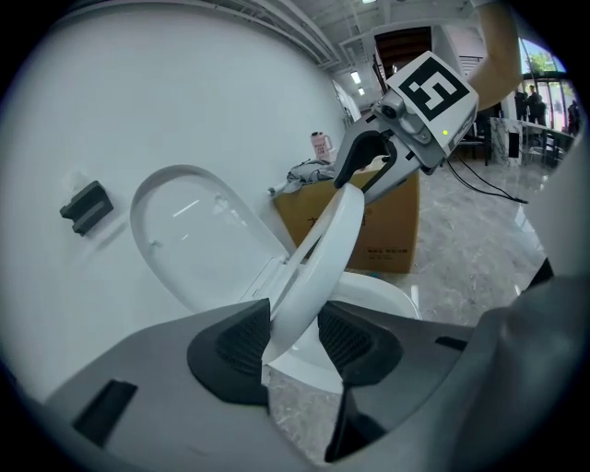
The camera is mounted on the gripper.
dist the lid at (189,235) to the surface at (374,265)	98.8 centimetres
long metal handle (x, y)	no long metal handle in view
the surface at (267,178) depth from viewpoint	86.4 centimetres
